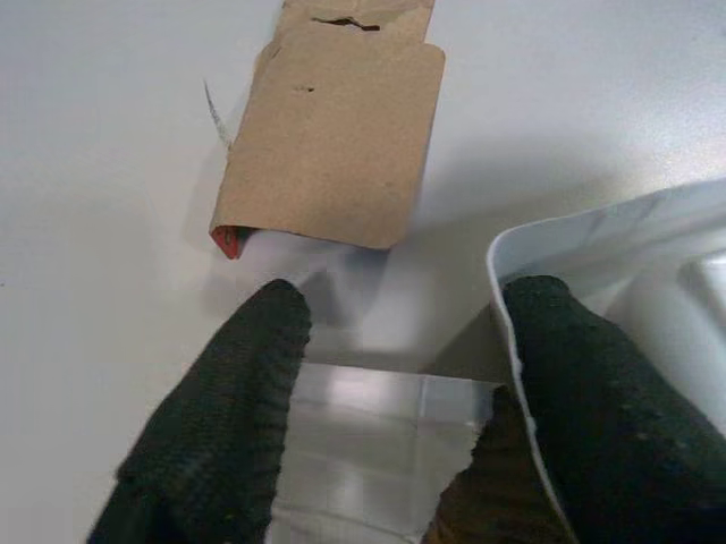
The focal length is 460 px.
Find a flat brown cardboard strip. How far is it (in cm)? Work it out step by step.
Position in the image: (335, 136)
Edges: (244, 112), (426, 148)
Apparent span = √((426 - 244)² + (148 - 112)²) = 186 px
Physical span ≈ 5.1 cm
Depth = focal length · physical span / apparent span = 460 · 5.1 / 186 = 12.6 cm
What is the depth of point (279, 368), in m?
0.076
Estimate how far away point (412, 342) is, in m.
0.107
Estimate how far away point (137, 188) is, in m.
0.147
